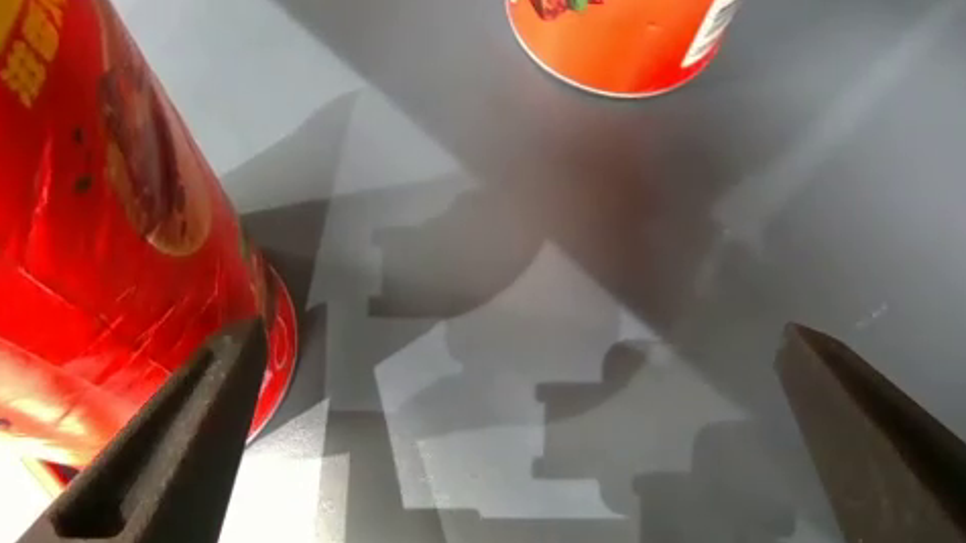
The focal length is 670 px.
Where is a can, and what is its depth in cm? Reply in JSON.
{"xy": [625, 45], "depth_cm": 19.2}
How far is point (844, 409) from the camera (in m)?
0.098
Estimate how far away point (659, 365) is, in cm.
19.0
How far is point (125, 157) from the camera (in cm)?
8.8
